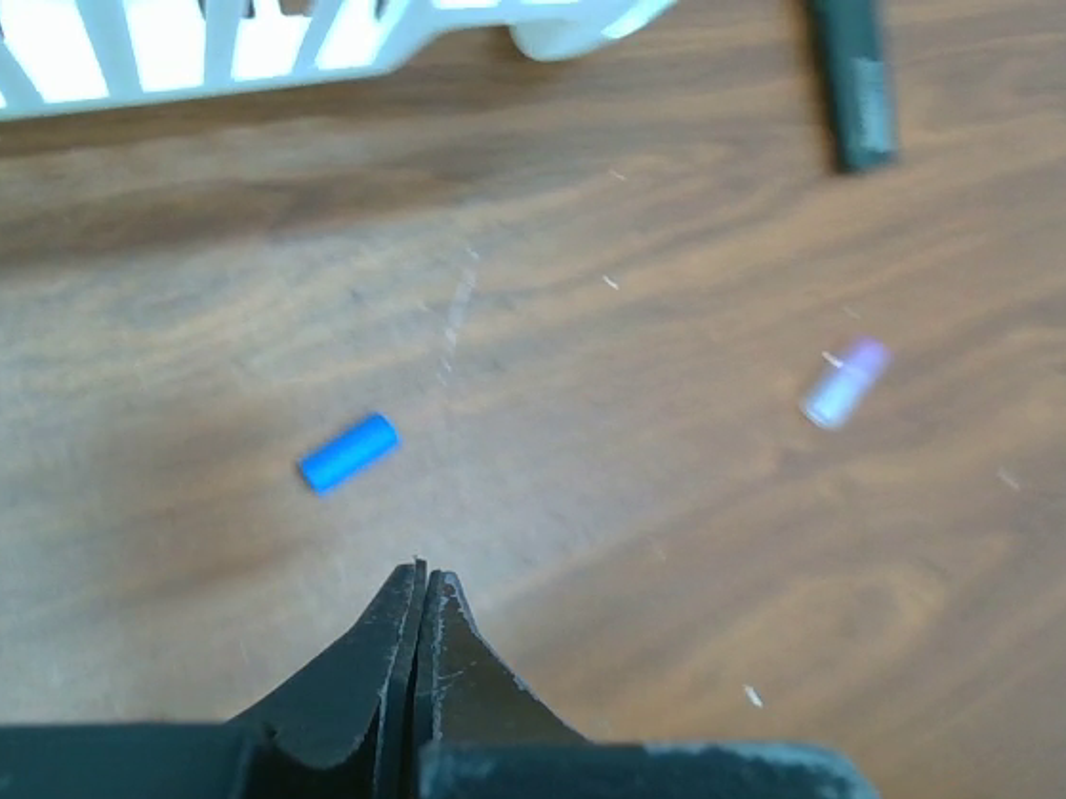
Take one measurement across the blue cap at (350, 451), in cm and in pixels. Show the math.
Physical size ~ 3.2 cm
Endpoints: (303, 481), (394, 425)
Size in the image = sqrt((394 - 303)**2 + (481 - 425)**2) = 107 px
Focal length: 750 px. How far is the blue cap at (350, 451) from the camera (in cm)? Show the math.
Distance from the camera = focal length * physical size / size in the image = 750 * 3.2 / 107 = 22.4 cm
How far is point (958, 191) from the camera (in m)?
0.31
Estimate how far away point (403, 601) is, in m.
0.12
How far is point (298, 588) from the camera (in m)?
0.23
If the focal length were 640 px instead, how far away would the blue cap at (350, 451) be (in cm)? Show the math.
Distance from the camera = focal length * physical size / size in the image = 640 * 3.2 / 107 = 19.1 cm
